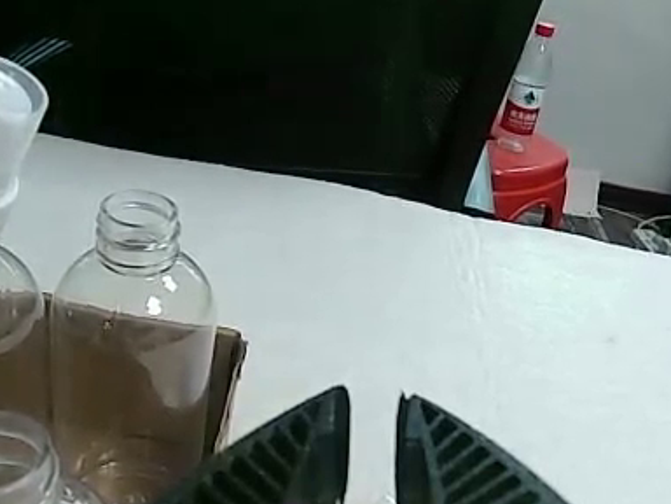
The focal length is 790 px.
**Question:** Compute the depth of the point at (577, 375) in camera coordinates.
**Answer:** Roughly 369 mm.

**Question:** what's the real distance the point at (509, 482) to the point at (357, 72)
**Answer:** Roughly 562 mm.

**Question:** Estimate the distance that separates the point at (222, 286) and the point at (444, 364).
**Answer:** Roughly 110 mm.

